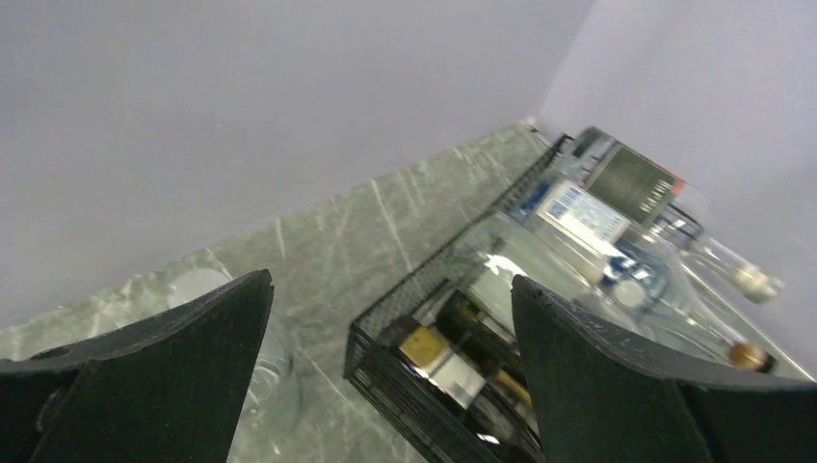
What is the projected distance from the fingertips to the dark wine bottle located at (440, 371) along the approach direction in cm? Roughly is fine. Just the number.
6

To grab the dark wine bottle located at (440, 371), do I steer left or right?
right

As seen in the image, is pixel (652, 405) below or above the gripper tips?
below

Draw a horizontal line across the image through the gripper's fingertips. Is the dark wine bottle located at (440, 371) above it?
no

